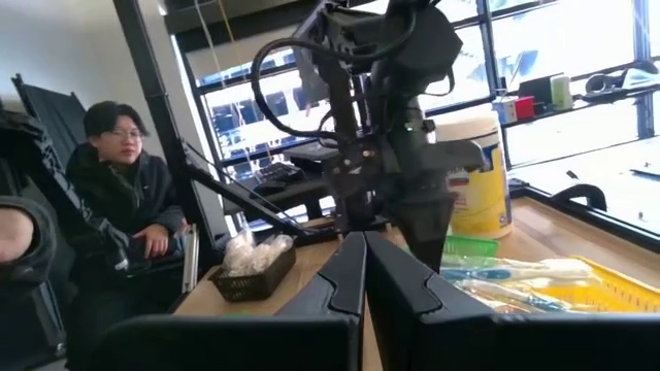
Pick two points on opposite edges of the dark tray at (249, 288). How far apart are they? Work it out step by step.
Real span ≈ 13.1 cm
Opposite edges: (219, 290), (290, 269)
Span in the image = √((290 − 219)² + (290 − 269)²) = 74 px
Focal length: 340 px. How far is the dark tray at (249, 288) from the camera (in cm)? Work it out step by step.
Distance from the camera = focal length × real span ÷ span in the image = 340 × 13.1 ÷ 74 = 60.2 cm
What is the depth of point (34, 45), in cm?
240.3
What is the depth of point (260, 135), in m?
3.452
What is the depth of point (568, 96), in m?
2.135
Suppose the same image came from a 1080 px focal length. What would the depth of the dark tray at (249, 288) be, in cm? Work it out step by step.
Distance from the camera = focal length × real span ÷ span in the image = 1080 × 13.1 ÷ 74 = 191.2 cm
